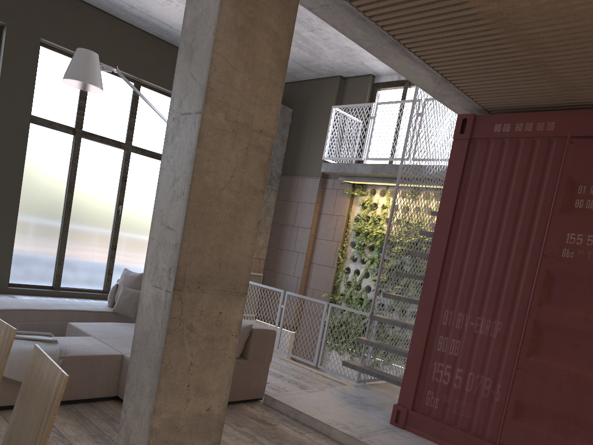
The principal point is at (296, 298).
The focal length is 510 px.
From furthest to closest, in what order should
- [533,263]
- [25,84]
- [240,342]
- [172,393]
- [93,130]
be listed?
[93,130] → [25,84] → [240,342] → [533,263] → [172,393]

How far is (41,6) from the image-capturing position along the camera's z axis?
821cm

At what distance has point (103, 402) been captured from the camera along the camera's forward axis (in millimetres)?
4535

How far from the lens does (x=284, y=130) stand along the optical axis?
10.7 metres

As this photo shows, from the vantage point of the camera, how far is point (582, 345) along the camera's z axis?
402 centimetres

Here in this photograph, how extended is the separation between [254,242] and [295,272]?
24.0 feet

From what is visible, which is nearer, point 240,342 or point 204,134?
point 204,134

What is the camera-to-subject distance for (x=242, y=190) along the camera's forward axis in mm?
2934

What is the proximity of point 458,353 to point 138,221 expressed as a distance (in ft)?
25.0

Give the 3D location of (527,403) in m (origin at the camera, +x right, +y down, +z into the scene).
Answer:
(1.94, 0.88, 4.26)

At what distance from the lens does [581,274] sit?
4033 millimetres

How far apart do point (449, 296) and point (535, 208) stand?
1.08 meters

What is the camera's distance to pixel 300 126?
10.5 m

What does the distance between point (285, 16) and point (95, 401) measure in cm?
347

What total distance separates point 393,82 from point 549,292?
6.41 metres

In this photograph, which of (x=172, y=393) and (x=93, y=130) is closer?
(x=172, y=393)

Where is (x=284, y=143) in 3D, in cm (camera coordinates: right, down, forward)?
(-25, -329, 1074)

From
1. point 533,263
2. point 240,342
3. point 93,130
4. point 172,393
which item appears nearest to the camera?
point 172,393

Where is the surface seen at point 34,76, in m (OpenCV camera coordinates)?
(-4.30, -3.65, 8.33)

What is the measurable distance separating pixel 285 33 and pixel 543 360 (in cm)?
319

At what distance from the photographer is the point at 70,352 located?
14.2 ft

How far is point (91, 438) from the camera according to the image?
3.79m
